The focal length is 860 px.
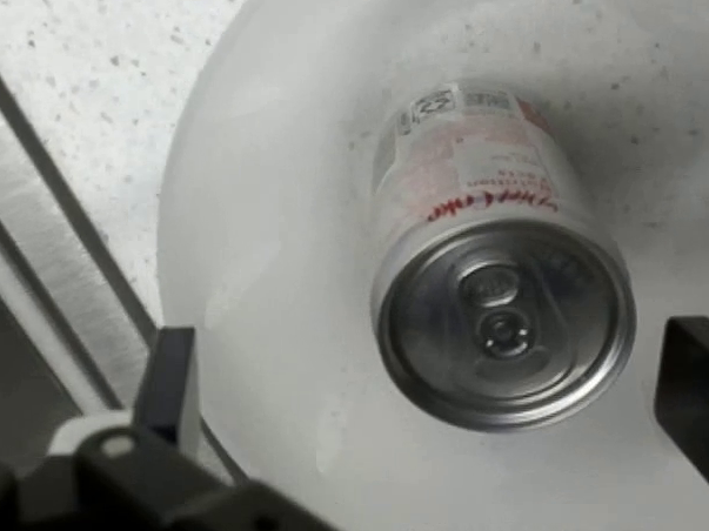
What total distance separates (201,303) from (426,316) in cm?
13.8

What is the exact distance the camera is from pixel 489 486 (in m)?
0.344

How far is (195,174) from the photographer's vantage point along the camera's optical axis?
0.937 feet

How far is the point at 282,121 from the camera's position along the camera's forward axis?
27.7 cm

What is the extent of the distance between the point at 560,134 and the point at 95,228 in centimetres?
15.9

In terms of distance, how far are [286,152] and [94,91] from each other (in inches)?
2.59

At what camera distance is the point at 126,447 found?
4.44 inches

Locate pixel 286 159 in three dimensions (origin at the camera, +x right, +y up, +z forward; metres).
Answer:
(-0.023, 0.035, 0.283)

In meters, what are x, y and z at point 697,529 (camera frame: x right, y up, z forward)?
(0.131, -0.102, 0.347)

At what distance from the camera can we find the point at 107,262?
30.0 cm

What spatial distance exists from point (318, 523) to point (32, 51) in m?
0.225

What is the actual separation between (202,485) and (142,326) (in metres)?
0.214

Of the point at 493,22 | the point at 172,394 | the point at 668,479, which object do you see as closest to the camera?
the point at 172,394

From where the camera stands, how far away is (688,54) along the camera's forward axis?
10.64 inches

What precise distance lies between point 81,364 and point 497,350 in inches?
7.31

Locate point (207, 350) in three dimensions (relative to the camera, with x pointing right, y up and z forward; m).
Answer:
(-0.054, -0.031, 0.310)

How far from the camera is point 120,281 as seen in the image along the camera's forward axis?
304mm

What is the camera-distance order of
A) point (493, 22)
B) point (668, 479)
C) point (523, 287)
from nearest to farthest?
1. point (523, 287)
2. point (493, 22)
3. point (668, 479)

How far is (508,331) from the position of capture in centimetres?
18.6

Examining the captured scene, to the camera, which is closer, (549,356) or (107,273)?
(549,356)

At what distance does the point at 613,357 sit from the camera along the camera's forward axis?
0.613 ft

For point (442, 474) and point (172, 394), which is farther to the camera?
point (442, 474)

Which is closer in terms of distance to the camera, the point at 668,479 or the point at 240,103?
the point at 240,103
